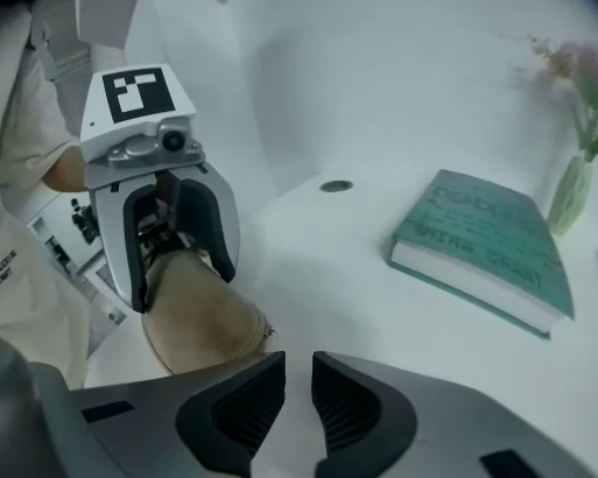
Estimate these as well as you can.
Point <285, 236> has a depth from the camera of 0.24 meters.
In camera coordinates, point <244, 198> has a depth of 0.54 meters.
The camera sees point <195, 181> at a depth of 0.14 meters.
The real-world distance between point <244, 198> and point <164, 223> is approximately 0.40 meters.
